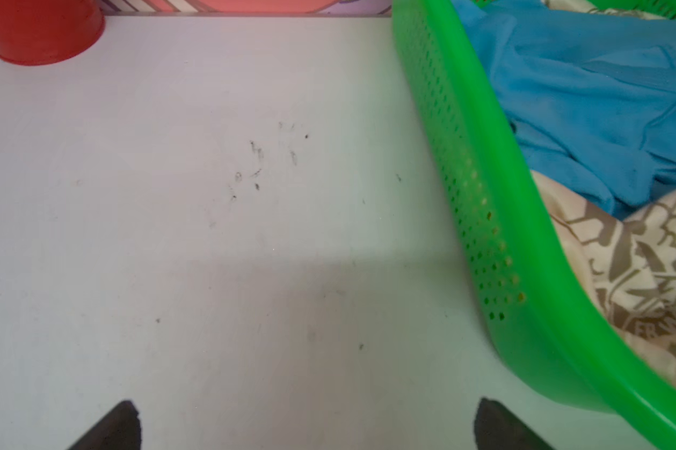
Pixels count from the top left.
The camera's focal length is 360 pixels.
how much do we translate the arm in the plane perpendicular to the gripper's axis to target the cloth at pixel <644, 108>
Measure in inches. Use signs: + is right and up.
[7.4, 1.9]
What advance is still needed to bring the fingertips level with the cloth at pixel <644, 108>? Measure in inches.
5.4
